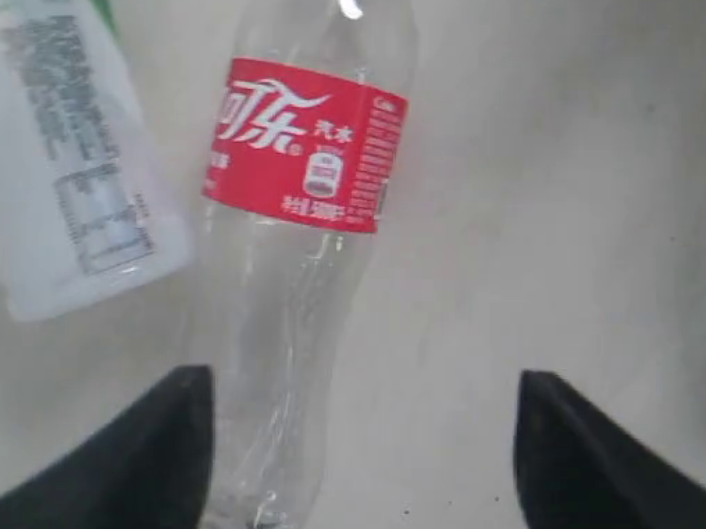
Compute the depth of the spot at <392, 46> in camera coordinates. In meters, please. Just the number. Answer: 0.258
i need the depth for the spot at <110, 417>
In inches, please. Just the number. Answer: 11.2
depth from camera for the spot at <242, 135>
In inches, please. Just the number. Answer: 8.0
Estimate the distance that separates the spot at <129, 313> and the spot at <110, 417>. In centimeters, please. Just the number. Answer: 4.4
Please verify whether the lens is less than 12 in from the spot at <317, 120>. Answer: yes
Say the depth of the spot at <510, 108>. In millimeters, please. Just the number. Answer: 256
